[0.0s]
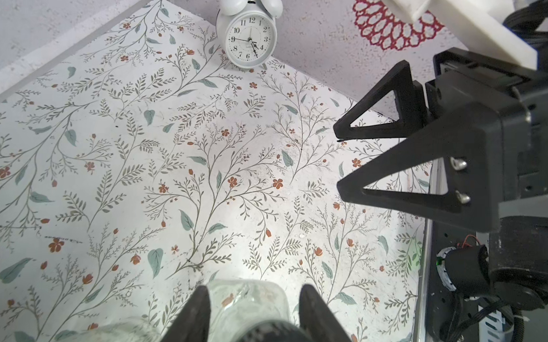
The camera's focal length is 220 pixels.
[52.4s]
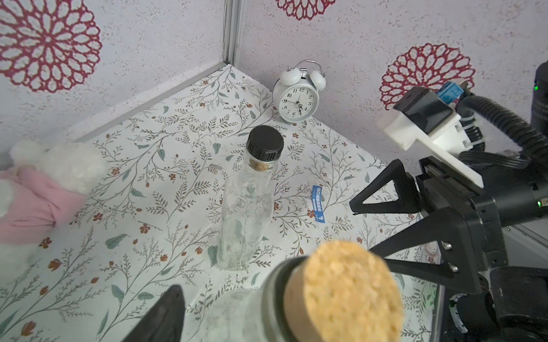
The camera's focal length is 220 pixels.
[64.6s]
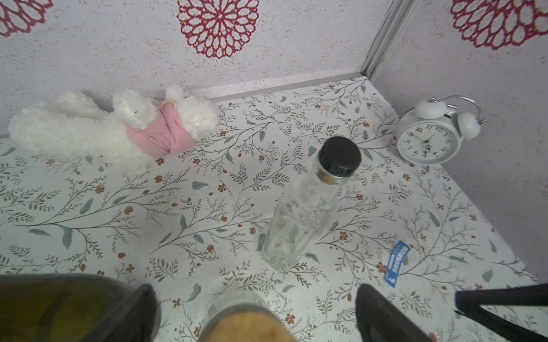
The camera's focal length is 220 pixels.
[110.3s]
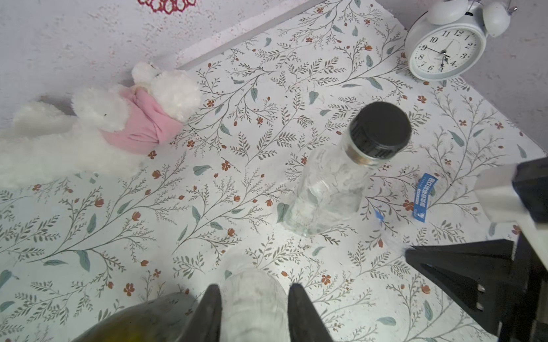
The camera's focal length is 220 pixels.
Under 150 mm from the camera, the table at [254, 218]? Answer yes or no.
no

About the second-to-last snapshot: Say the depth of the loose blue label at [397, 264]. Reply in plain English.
Roughly 397 mm from the viewpoint.

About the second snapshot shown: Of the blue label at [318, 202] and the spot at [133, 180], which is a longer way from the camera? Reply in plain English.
I think the blue label at [318, 202].

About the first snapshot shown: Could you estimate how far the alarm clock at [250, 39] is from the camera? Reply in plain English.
Somewhere near 412 mm.

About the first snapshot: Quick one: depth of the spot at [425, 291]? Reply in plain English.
Somewhere near 352 mm.

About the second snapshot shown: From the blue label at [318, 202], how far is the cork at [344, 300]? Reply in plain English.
That's roughly 426 mm.

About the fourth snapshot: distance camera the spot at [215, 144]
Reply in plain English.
About 402 mm from the camera.

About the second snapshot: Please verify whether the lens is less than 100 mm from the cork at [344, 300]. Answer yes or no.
yes

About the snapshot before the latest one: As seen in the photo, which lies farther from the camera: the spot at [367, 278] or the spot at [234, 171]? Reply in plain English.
The spot at [234, 171] is further.

